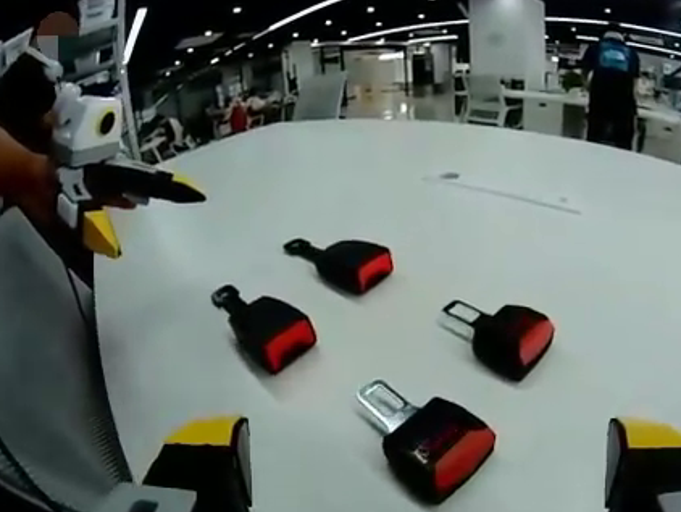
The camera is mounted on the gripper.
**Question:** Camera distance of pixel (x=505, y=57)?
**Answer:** 387.3 centimeters

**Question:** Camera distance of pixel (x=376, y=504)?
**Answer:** 15.3 centimeters

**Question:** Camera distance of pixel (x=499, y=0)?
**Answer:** 357.9 centimeters

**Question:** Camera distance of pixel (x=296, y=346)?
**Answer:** 25.9 centimeters

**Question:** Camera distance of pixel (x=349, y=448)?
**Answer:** 19.1 centimeters

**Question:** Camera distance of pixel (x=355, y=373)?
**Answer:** 24.7 centimeters

